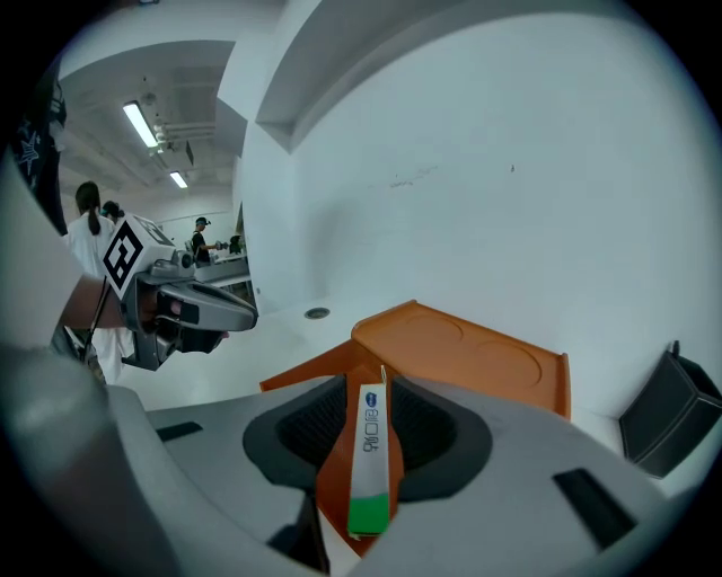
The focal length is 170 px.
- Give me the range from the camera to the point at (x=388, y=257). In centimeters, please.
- around 31.2 centimeters
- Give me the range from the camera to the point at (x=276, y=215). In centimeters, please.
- around 56.6 centimeters
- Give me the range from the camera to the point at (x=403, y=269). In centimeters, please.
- around 29.4 centimeters
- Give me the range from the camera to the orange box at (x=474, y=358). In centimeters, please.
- around 15.4 centimeters
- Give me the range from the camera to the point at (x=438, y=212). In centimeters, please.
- around 21.7 centimeters
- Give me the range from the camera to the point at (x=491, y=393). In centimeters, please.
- around 11.3 centimeters
